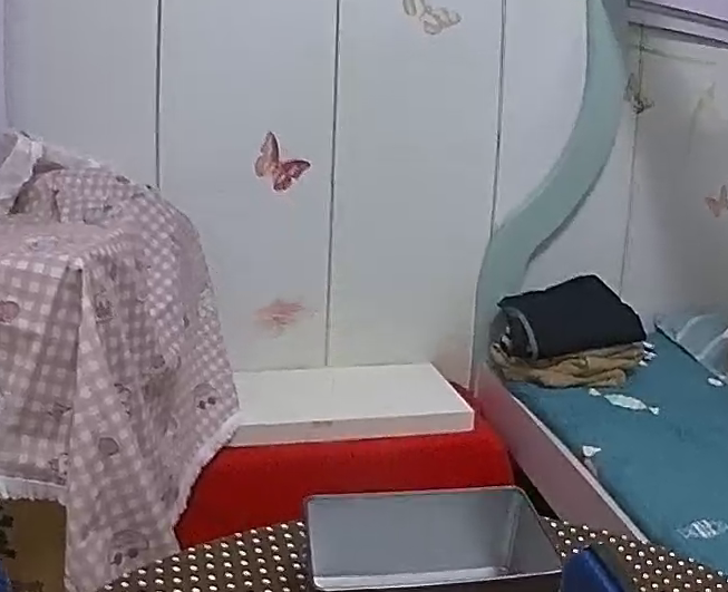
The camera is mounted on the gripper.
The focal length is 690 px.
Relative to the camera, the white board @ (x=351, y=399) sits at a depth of 1.52 m.
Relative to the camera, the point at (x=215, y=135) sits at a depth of 1.52 m.
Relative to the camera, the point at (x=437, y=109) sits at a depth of 1.61 m.
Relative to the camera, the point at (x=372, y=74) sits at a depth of 1.56 m.
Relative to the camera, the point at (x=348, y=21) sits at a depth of 1.51 m.
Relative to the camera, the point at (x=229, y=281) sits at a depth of 1.61 m.
